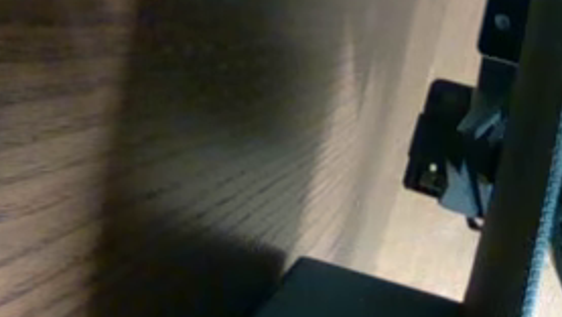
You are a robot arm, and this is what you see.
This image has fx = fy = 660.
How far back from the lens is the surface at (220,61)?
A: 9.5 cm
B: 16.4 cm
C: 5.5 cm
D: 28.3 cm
B
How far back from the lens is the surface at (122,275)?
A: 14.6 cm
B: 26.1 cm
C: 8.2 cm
A
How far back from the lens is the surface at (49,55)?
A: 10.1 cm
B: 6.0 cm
A
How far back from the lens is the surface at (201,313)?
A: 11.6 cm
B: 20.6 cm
B
